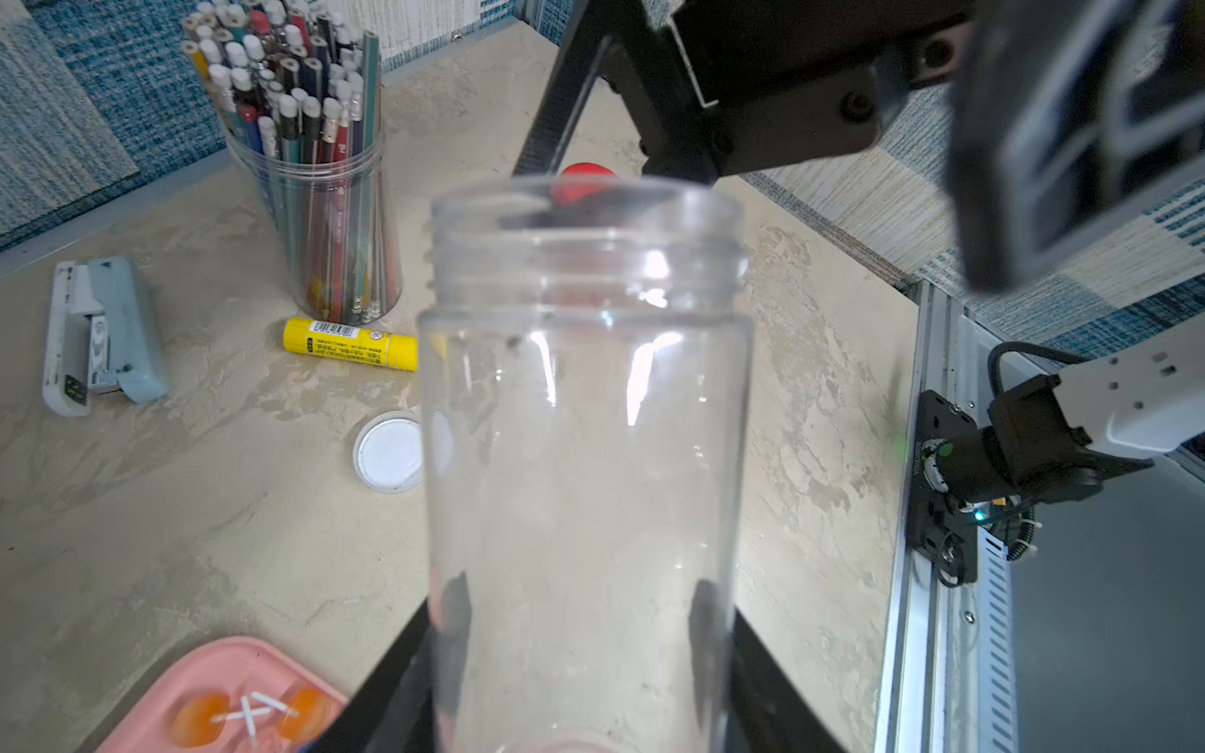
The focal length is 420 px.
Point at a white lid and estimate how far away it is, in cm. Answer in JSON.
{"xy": [386, 456], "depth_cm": 30.6}
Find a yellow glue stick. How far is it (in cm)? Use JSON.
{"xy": [320, 338], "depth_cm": 30.9}
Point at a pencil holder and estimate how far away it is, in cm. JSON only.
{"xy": [328, 202], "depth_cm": 24.3}
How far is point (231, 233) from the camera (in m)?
0.350
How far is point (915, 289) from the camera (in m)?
0.627
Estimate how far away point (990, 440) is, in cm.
39.4
